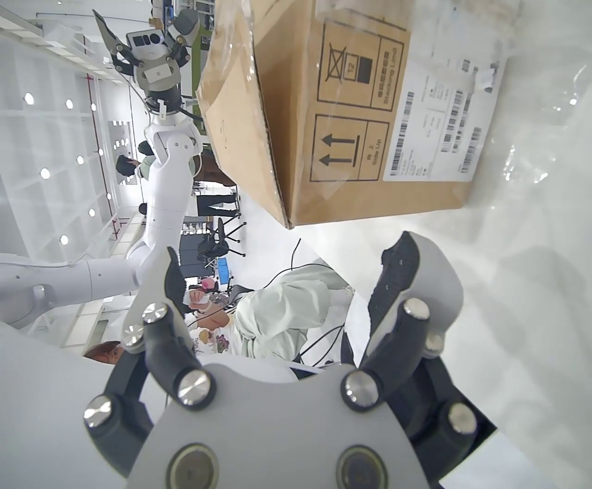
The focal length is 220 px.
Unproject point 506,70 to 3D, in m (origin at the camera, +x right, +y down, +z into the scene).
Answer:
(0.155, -0.117, 0.135)

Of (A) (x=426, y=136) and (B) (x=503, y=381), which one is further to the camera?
(B) (x=503, y=381)

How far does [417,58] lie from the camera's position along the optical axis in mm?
112

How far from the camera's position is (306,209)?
12.5 cm

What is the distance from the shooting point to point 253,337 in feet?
2.991

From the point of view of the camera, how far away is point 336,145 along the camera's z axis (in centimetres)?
11.7

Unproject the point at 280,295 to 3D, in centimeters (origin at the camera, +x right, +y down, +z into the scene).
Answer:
(-3.3, 22.7, 83.9)

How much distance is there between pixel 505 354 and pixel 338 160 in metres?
0.202

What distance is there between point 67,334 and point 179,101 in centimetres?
616.6

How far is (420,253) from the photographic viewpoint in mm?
83

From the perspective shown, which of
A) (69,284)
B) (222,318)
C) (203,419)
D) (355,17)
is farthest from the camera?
(222,318)

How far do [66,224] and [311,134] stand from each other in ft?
22.255

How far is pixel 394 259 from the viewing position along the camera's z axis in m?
0.092

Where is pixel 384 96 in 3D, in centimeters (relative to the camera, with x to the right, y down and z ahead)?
(5.2, -7.6, 11.5)

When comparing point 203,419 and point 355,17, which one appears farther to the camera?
point 355,17

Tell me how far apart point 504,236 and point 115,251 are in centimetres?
747.4

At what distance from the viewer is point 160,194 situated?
0.455 meters

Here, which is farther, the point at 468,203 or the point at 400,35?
the point at 468,203

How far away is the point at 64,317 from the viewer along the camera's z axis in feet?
13.670

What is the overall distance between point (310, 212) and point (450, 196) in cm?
12.2

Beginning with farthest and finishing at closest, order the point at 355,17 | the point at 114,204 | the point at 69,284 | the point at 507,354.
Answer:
the point at 114,204 → the point at 69,284 → the point at 507,354 → the point at 355,17

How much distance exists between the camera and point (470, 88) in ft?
0.430

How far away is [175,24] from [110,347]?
40.65 inches
